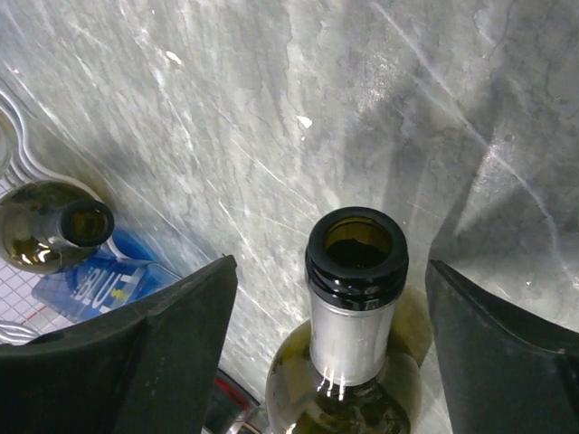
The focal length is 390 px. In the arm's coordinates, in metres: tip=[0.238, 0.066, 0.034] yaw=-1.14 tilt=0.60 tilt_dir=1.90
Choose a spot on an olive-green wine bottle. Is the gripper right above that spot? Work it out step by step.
Olive-green wine bottle: pixel (42, 210)
Spot straight below the gripper: (363, 224)
Error right in the image ≈ -0.233 m
Error up in the image ≈ -0.078 m (measured parallel to the ground, though from here the point appears above the landing spot)
Image right, in the arm's axes = (cos(yaw), sin(yaw)) = (cos(-1.14), sin(-1.14)) = (0.418, -0.909)
Image up, in the arm's axes = (-sin(yaw), cos(yaw)) = (0.909, 0.418)
Move = error right × image right + error up × image up = -0.233 × (0.418, -0.909) + (-0.078) × (0.909, 0.418) = (-0.168, 0.179) m
Target = tip + move = (0.238, 0.066) + (-0.168, 0.179) = (0.070, 0.245) m
Length of the move = √((-0.168)² + 0.179²) = 0.245 m
Lined up (within 0.02 m)? 0.245 ≥ 0.02, so no
